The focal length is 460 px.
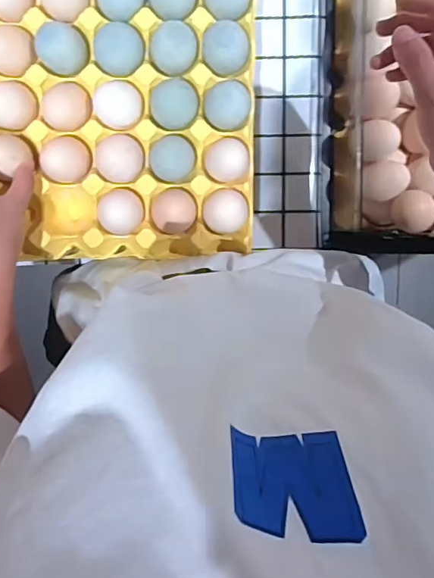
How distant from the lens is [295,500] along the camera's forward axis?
19.8 cm

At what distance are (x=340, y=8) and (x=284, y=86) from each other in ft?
0.372

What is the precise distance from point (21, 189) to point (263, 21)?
31.5 centimetres

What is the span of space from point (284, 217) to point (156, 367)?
325 mm

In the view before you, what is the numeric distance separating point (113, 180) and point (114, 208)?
0.086 ft

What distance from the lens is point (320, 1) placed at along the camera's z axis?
1.596 ft

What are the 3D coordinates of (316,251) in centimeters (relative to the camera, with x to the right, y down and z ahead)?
(10.0, -3.9, 47.8)

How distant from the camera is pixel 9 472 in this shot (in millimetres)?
252

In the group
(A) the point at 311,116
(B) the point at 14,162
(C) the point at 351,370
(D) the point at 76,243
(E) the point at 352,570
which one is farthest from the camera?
(A) the point at 311,116

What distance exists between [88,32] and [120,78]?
1.96 inches

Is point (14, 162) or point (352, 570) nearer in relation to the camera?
point (352, 570)

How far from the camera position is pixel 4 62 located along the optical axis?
1.268 feet

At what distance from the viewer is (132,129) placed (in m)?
0.418

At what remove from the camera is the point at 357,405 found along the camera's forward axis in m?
0.236

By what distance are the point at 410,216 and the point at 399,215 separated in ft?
0.037

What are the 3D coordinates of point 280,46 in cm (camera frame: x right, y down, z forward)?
(6.8, -26.3, 49.0)

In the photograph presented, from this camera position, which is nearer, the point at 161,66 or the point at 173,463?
the point at 173,463

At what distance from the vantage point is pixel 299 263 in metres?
0.445

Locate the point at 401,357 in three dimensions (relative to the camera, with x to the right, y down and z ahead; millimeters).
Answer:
(97, 36, 259)

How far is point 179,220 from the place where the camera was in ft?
1.373

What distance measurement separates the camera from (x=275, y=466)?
209 millimetres

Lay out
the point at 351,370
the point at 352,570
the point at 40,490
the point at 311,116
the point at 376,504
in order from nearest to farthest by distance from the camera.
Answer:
the point at 352,570 → the point at 376,504 → the point at 40,490 → the point at 351,370 → the point at 311,116

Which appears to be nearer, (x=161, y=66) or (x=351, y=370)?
(x=351, y=370)
